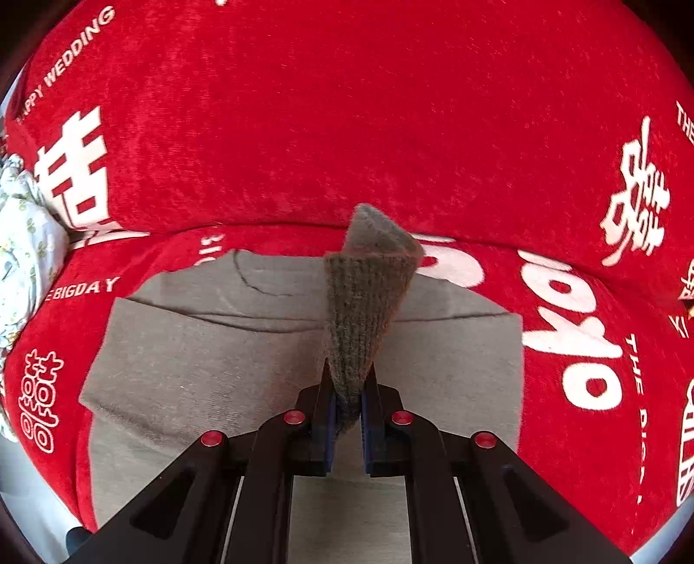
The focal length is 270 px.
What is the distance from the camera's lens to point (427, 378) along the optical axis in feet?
0.681

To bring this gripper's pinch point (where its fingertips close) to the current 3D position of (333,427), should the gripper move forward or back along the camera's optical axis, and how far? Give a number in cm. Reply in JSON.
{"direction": "back", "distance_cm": 5.0}

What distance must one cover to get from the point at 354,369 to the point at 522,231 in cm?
26.0

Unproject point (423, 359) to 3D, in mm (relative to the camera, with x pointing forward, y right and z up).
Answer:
(217, 63, -54)

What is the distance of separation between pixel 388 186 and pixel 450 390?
7.35 inches

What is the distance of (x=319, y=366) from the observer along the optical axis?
0.218 metres

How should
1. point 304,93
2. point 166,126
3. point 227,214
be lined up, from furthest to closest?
point 227,214
point 166,126
point 304,93

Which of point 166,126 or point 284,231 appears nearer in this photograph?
point 166,126

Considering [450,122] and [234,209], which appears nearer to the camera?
[450,122]

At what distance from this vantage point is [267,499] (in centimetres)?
4.6

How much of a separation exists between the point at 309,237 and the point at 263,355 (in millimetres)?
154

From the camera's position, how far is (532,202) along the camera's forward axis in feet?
0.682

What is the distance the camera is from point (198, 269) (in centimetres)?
28.0

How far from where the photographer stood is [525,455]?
16.4cm

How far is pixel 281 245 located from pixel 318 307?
10.5cm

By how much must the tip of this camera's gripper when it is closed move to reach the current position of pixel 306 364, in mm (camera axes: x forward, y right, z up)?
(89, -36, -23)

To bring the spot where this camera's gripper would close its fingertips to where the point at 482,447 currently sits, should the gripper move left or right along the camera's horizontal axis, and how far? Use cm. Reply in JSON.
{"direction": "right", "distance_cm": 3.9}

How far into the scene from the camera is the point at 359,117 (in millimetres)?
182

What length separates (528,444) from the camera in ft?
0.556

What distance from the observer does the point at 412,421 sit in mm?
76

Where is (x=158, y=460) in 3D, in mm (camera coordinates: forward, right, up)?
(160, -171, -148)

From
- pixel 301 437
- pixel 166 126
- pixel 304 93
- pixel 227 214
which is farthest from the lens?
pixel 227 214

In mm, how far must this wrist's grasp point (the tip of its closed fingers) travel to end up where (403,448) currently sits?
64

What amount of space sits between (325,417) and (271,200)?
240mm

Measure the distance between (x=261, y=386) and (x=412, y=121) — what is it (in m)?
0.251

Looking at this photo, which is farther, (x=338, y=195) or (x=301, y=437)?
(x=338, y=195)

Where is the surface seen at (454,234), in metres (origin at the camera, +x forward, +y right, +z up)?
(0.281, 0.119, 0.070)
